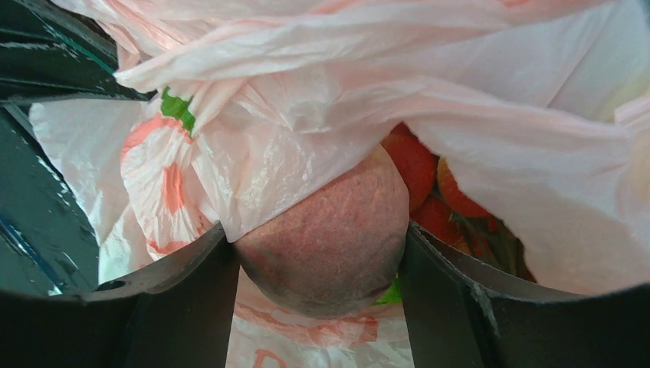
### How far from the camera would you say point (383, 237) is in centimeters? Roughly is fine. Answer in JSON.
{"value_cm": 12}

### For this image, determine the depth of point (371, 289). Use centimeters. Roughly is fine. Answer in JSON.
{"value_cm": 12}

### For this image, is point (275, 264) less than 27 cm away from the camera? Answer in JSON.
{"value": true}

